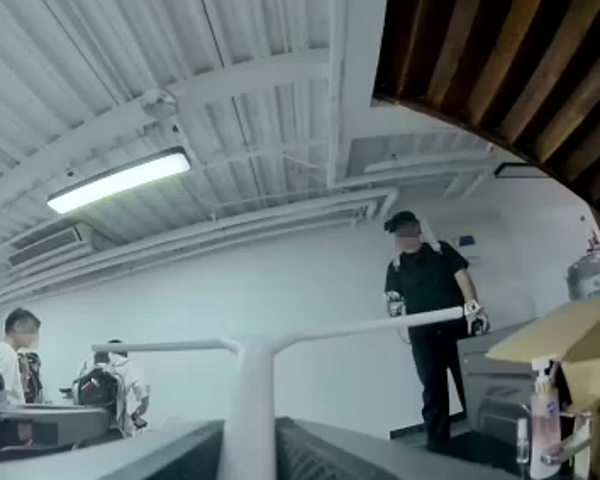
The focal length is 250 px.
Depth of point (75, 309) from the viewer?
Maybe 2.386 meters.
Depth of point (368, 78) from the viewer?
Maybe 1.541 meters.
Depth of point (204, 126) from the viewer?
Maybe 1.811 meters.
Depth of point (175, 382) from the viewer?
Maybe 2.085 meters.
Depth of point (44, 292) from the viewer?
Maybe 2.393 meters.
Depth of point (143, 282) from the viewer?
Maybe 2.562 meters.
